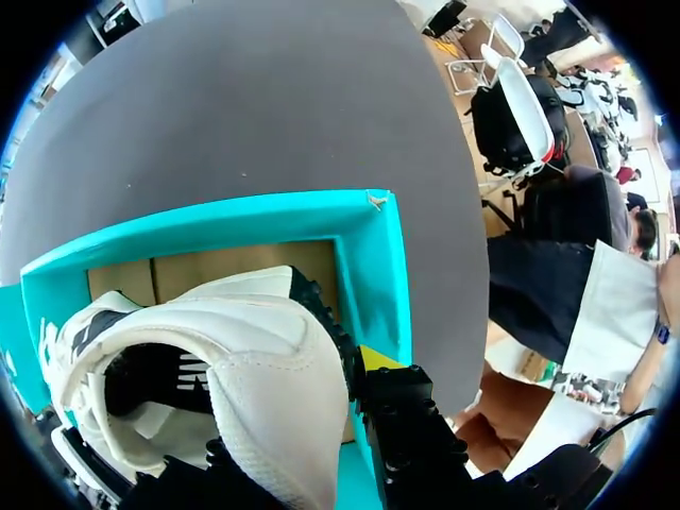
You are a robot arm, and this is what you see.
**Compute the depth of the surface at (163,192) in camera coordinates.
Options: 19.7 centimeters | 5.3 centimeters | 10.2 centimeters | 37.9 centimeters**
19.7 centimeters

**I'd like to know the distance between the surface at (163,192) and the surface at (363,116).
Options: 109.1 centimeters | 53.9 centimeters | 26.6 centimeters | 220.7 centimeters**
26.6 centimeters

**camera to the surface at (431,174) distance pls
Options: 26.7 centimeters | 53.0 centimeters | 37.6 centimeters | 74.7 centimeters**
26.7 centimeters

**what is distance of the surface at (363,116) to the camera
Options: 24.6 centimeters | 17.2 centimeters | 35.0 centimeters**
24.6 centimeters

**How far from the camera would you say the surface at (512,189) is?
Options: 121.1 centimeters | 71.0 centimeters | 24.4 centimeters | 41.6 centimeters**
121.1 centimeters

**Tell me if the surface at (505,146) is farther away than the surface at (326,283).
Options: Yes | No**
Yes

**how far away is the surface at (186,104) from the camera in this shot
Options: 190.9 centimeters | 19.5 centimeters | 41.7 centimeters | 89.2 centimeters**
19.5 centimeters

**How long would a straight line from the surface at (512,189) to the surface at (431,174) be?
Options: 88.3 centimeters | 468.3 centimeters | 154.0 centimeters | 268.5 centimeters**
154.0 centimeters

